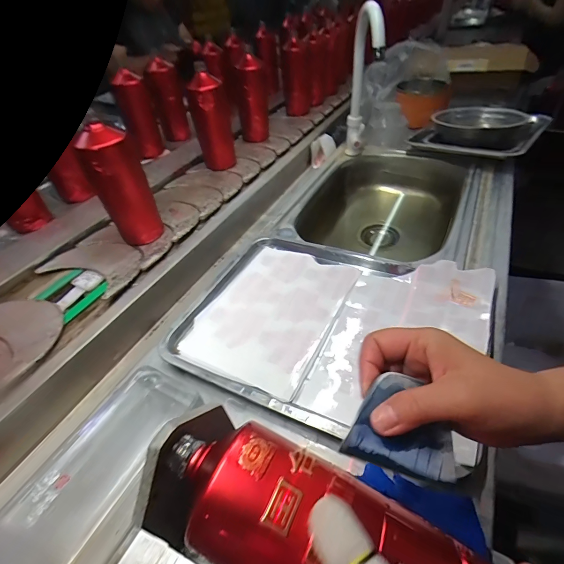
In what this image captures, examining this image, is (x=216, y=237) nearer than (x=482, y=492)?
No

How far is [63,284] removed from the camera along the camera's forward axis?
1.856 feet

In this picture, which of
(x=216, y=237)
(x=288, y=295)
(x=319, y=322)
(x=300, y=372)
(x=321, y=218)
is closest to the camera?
(x=300, y=372)

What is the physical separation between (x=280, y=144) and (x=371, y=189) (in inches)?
10.78

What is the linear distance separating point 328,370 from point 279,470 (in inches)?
8.01

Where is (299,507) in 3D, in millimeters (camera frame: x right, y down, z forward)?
(11, 133, 198)

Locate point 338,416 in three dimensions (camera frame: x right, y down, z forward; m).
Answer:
(0.061, 0.144, 0.358)

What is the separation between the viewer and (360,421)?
0.218 metres

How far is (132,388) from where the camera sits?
36.7 centimetres

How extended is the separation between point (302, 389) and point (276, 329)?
10.0 centimetres

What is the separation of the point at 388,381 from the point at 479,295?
0.288 meters

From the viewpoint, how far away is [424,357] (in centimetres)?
23.0

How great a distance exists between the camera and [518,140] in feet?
2.563

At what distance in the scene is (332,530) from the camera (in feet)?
0.571

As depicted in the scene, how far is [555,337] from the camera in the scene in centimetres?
106.5

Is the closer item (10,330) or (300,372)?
(300,372)

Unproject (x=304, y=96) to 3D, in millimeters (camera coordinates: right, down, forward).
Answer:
(70, -587, 1040)

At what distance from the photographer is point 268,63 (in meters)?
1.156

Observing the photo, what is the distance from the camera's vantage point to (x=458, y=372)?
0.213 metres

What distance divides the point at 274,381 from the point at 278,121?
85.7cm

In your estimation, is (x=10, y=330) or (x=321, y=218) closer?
(x=10, y=330)

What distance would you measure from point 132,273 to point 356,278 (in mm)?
359

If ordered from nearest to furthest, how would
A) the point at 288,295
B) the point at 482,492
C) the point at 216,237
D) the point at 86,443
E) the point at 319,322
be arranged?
the point at 482,492 → the point at 86,443 → the point at 319,322 → the point at 288,295 → the point at 216,237
